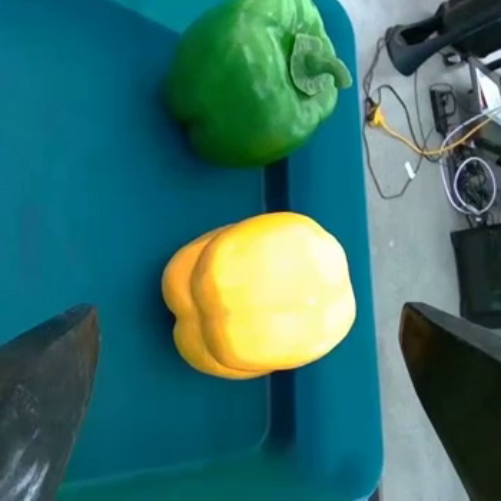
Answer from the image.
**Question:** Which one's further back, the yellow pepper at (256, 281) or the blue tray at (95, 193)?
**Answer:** It's the blue tray.

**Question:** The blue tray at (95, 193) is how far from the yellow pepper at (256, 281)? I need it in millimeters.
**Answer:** Somewhere around 89 mm.

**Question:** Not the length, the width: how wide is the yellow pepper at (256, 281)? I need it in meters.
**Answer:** Looks like 0.079 m.

